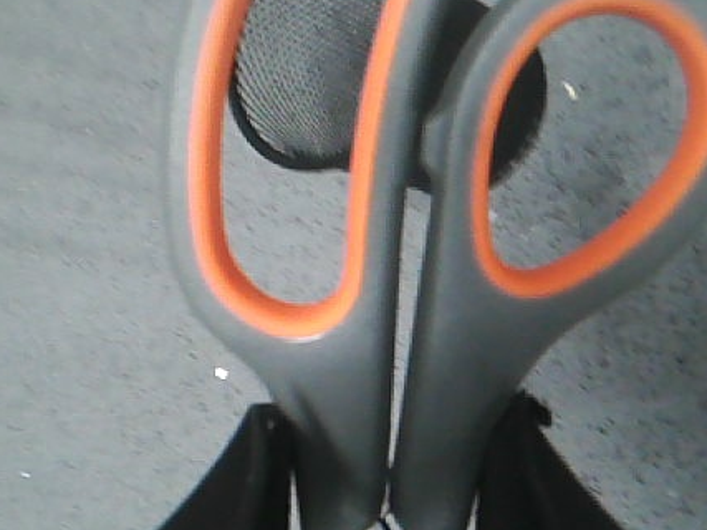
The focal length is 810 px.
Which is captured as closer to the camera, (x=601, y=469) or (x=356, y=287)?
(x=356, y=287)

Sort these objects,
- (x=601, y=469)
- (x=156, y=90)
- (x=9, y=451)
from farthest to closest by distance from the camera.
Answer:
(x=9, y=451) → (x=156, y=90) → (x=601, y=469)

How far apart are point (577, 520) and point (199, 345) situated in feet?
1.20

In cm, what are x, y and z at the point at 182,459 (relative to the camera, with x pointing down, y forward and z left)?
(10.0, 43.2, 8.8)

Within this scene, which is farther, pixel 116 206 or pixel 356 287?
pixel 116 206

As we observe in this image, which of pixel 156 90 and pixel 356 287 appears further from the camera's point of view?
pixel 156 90

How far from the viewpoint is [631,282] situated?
0.364ft

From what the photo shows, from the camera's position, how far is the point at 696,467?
27.9 centimetres

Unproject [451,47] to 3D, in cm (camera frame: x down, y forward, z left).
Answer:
(-3.1, 11.4, -1.4)

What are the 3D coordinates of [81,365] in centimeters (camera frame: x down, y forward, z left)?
(5.8, 49.1, 15.9)

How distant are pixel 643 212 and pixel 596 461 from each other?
8.39 inches

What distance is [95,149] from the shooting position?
50.4 cm

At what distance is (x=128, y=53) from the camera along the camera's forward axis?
49.3cm

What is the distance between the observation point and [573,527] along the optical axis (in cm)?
8.3

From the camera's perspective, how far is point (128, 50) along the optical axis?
493mm

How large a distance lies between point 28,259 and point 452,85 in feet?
1.57

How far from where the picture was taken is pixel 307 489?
0.378 ft

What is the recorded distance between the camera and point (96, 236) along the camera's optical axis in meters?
0.49

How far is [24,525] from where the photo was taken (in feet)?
1.67

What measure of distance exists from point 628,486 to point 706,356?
54 millimetres

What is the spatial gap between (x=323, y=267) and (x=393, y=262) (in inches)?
10.88

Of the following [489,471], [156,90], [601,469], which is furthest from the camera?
[156,90]
